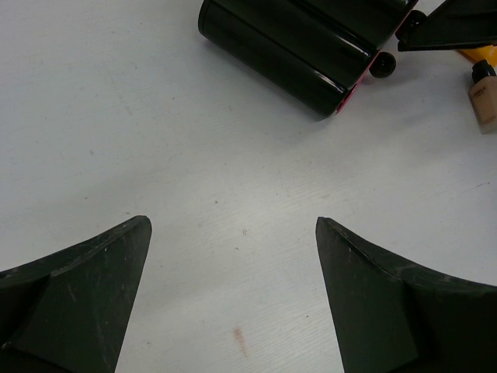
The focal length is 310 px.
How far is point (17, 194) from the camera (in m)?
0.317
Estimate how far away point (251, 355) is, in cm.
29.9
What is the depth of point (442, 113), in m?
0.400
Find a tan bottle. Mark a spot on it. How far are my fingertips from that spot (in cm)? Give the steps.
Where the fingertips would meet: at (231, 223), depth ≈ 14.9 cm
Tan bottle: at (484, 91), depth ≈ 38.9 cm
Ahead = object depth - fingertip depth = 38.9 - 14.9 = 24.0 cm
Right of the fingertips ≈ 31.7 cm
Down from the fingertips ≈ -14.3 cm
Straight-line distance = √(ahead² + right² + down²) = √(24.0² + 31.7² + (-14.3)²) = 42.3 cm
